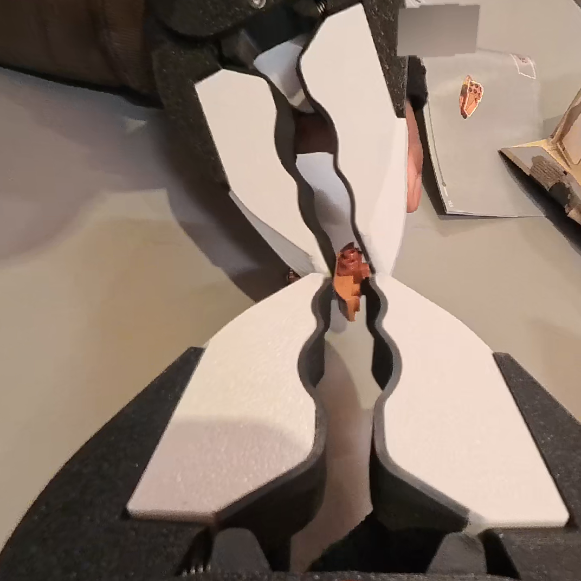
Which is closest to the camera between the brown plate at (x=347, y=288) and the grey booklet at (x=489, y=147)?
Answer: The brown plate is closer.
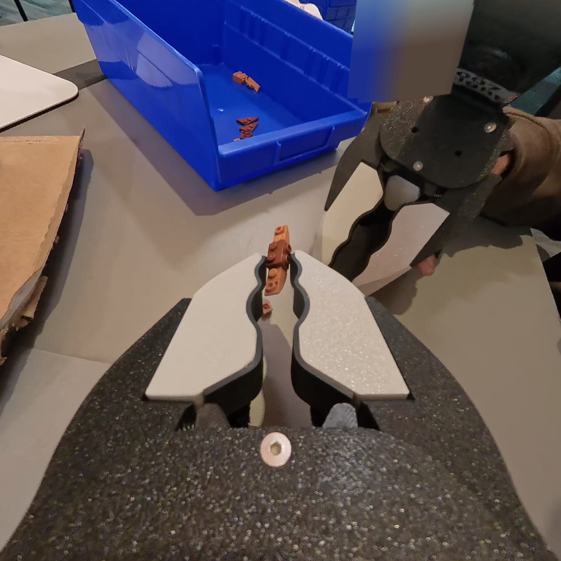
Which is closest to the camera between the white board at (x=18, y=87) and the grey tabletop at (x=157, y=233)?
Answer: The grey tabletop is closer.
